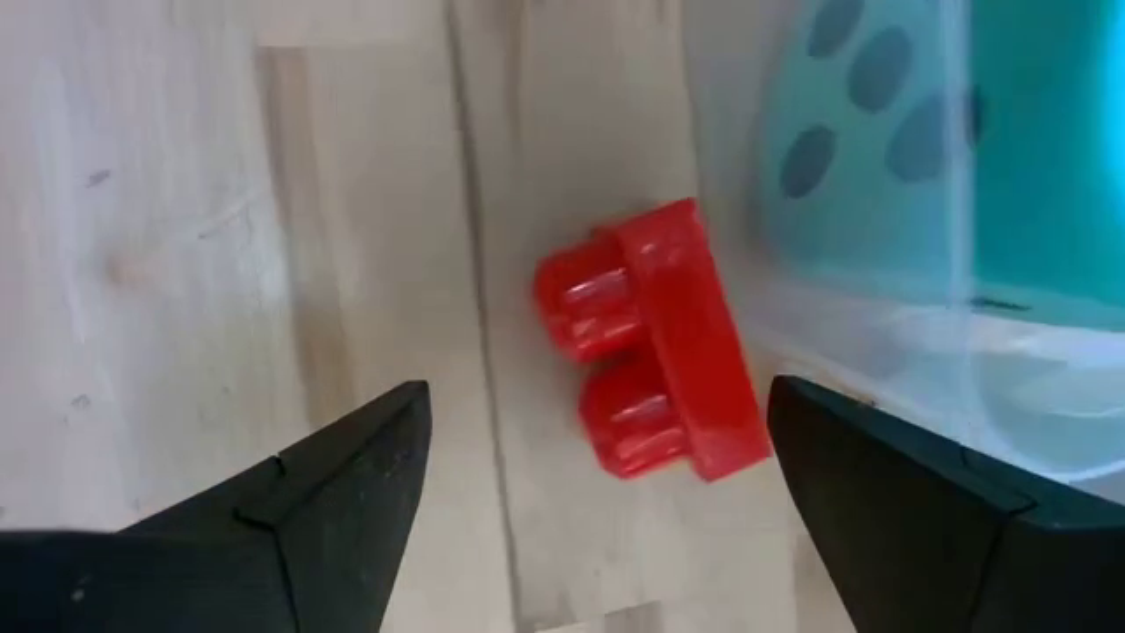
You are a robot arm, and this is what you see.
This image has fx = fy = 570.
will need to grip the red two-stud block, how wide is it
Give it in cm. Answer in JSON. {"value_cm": 3.7}
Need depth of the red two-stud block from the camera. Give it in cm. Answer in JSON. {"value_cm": 12.7}
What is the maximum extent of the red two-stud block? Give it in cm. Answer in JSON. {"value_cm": 5.5}
